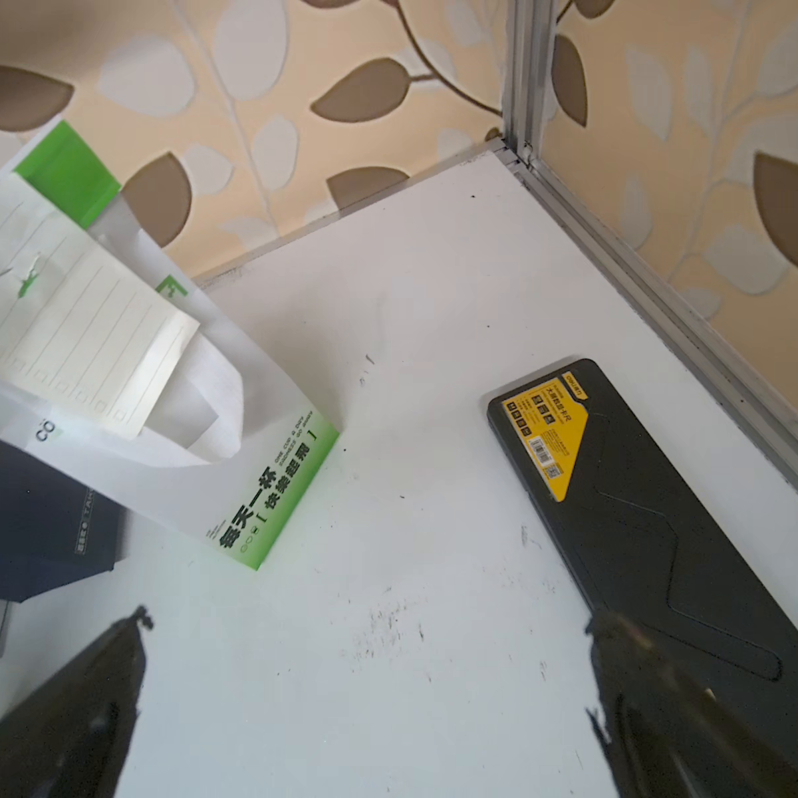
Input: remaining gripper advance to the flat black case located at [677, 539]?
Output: Around 14.8cm forward.
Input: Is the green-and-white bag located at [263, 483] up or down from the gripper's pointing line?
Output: Go down.
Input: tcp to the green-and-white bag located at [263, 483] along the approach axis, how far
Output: The green-and-white bag located at [263, 483] is 20.0cm ahead.
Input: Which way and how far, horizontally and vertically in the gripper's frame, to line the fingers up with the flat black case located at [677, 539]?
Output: The gripper should go 19.4cm to the right and 11.2cm down.
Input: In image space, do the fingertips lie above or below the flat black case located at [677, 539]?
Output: In the photo, the fingertips are below the flat black case located at [677, 539].
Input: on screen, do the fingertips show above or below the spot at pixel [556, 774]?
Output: The fingertips appear above the spot at pixel [556, 774] in the picture.
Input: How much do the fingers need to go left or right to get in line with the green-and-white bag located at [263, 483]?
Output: 7.2cm to the left or so.
